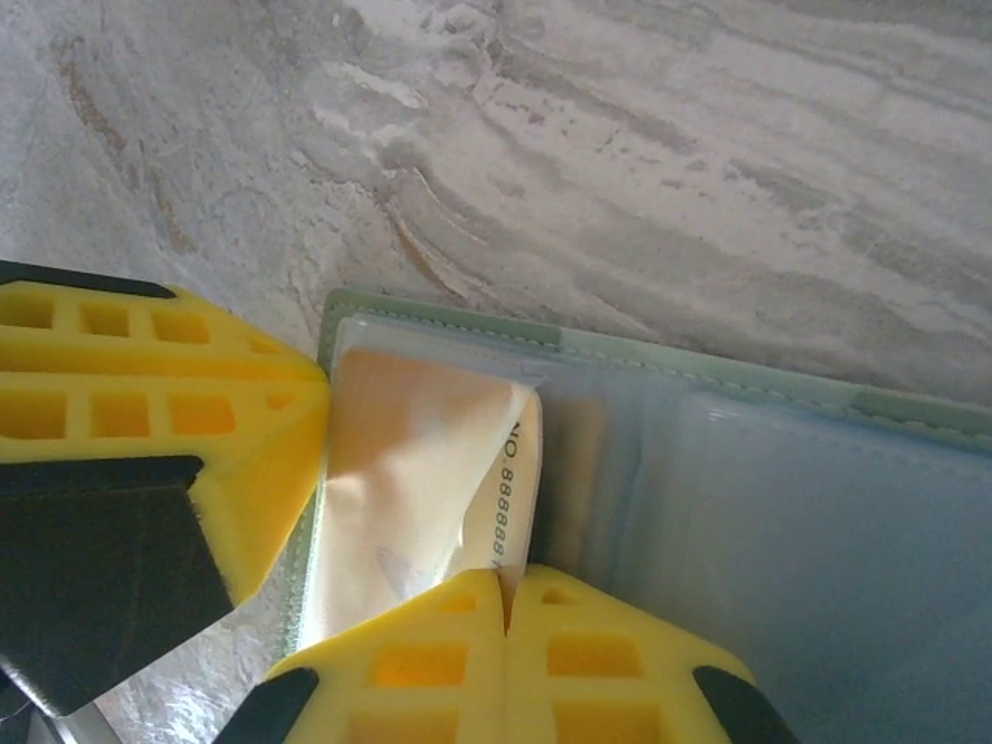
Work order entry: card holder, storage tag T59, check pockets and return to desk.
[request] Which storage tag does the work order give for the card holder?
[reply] The work order gives storage tag T59.
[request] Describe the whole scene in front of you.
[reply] A pale green holder with stitched edges and clear plastic pockets lies on a grey, marble-patterned surface. Your yellow gripper fingers at the bottom hold the edge of a shiny gold-coloured slip in the left pocket, which is bent up to show some printed numbers. Another yellow and black gripper part reaches in from the left beside the holder's edge.
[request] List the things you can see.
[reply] Yellow and black gripper parts, green holder with clear pockets, gold-coloured slip, marbled surface.
[request] Would you say the point seen at (411, 465) is less than 50 mm from the gripper's fingertips? (Y/N)
[reply] Y
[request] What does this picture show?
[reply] Yellow gripper fingers are pinching a gold-coloured card or slip that sits in a clear-pocketed, pale green holder on a marbled grey surface.
